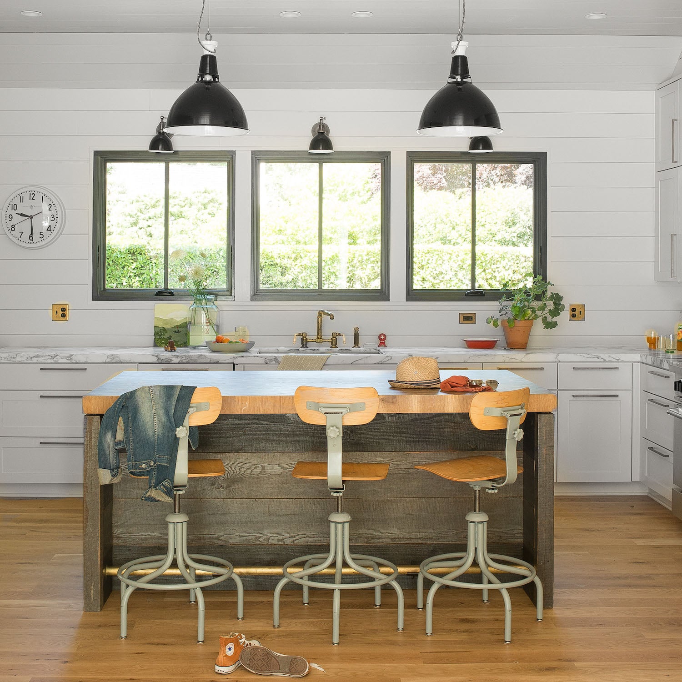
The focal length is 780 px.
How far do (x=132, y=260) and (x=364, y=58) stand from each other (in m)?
2.21

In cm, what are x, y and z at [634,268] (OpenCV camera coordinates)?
(218, -54, 580)

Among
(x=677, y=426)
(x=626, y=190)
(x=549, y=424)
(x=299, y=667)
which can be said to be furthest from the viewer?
(x=626, y=190)

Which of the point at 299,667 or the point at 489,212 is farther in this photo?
the point at 489,212

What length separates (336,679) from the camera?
8.95ft

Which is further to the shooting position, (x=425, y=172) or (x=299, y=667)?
(x=425, y=172)

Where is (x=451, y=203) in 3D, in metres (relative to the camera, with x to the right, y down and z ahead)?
(0.82, -1.02, 5.82)

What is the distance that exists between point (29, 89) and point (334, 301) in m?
2.67

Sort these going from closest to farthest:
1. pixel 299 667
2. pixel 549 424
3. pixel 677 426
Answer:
pixel 299 667
pixel 549 424
pixel 677 426

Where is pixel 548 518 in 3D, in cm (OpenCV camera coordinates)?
(89, 76, 334)

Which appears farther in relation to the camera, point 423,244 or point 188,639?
point 423,244

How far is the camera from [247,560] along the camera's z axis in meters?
3.54

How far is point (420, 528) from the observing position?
3.57 metres

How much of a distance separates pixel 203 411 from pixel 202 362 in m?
2.18

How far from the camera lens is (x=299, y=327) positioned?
575cm

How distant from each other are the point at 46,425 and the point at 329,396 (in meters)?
2.88

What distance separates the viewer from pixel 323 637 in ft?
10.1

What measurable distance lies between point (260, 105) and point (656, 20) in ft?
8.85

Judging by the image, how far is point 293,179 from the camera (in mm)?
5781

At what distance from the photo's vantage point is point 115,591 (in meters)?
3.52

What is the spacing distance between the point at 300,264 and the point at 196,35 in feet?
5.66

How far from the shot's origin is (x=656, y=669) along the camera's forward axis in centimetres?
282

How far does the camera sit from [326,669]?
281 cm
